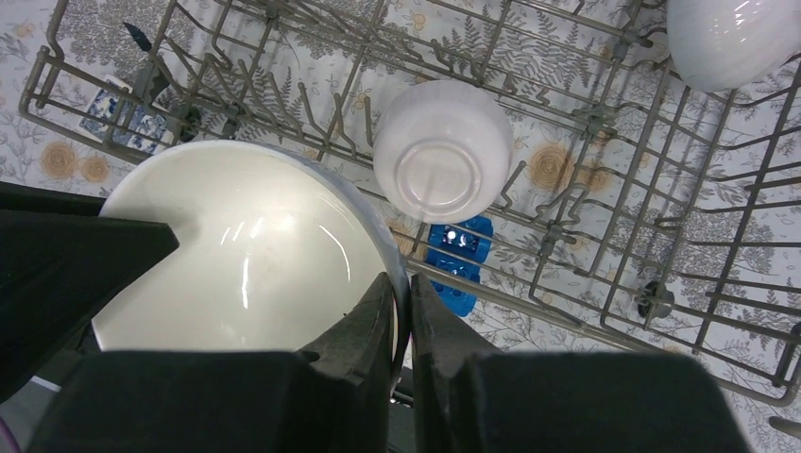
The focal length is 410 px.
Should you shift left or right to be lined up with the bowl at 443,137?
Right.
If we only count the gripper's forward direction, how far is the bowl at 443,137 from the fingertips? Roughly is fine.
14 cm.
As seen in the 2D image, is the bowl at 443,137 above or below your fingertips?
Above.
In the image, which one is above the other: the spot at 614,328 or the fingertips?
The fingertips.
